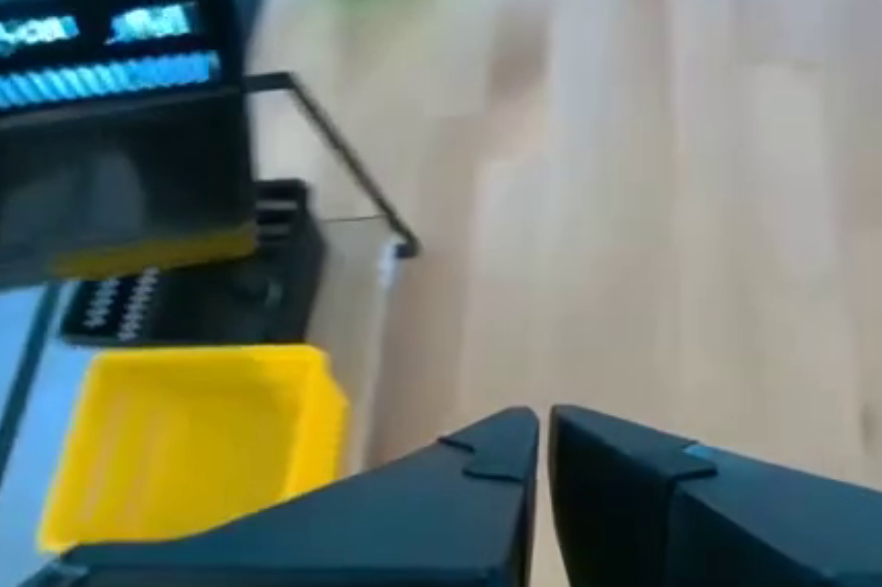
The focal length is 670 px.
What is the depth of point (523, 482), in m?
0.071
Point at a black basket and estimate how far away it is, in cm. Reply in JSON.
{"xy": [34, 156], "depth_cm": 29.4}
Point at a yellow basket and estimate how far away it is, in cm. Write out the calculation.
Location: (205, 439)
Endpoints: (62, 455), (345, 420)
Apparent size = sqrt((345 - 62)^2 + (455 - 420)^2) = 285 px
Physical size: about 15.8 cm
Depth = focal length * physical size / apparent size = 670 * 15.8 / 285 = 37.1 cm
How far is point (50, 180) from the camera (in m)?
0.291
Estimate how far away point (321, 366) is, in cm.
34.9
